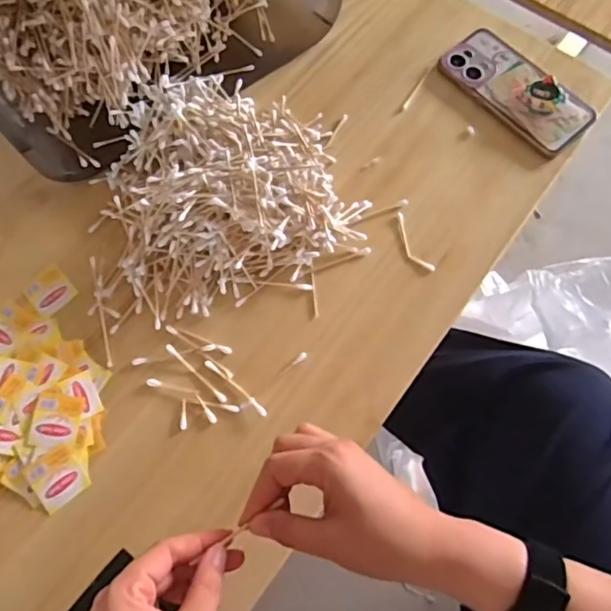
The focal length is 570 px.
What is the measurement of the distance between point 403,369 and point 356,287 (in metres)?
0.085

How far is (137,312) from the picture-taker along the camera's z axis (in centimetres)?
52.1

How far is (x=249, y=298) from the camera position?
1.747 feet

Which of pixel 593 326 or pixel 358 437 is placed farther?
pixel 593 326

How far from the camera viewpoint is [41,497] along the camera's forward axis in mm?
484

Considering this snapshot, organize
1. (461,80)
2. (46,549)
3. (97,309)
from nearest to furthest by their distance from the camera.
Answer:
(46,549) < (97,309) < (461,80)

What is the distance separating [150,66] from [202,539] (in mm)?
452

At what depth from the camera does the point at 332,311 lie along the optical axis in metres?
0.530

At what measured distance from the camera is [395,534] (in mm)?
361

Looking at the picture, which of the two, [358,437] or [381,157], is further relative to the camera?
[381,157]

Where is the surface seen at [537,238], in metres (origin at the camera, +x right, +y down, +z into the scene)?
(0.471, -0.142, 1.170)

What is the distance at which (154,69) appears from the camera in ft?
1.884

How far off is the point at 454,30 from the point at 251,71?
0.242m

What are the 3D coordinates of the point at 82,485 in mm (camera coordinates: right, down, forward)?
(-185, 146, 491)

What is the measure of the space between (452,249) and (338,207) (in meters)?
0.116

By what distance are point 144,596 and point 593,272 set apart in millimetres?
678

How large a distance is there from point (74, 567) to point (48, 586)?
23 millimetres

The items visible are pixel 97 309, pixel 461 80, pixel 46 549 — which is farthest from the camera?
pixel 461 80

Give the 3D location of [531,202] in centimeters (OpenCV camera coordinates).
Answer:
(22.0, -10.3, 55.8)

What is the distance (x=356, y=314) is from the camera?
1.735 ft

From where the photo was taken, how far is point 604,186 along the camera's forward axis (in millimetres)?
1162

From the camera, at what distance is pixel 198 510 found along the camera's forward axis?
48.2cm

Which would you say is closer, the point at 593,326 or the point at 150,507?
the point at 150,507
